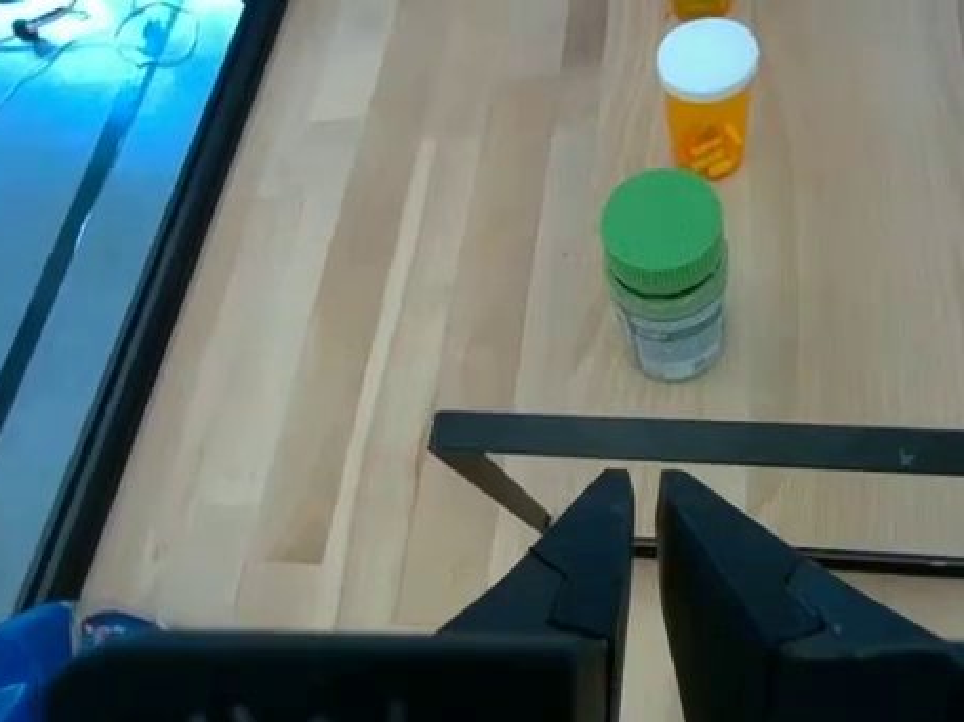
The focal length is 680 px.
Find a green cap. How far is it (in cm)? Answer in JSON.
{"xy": [664, 209], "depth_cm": 24.4}
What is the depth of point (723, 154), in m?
0.35
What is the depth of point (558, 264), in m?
0.41
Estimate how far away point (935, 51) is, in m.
0.36
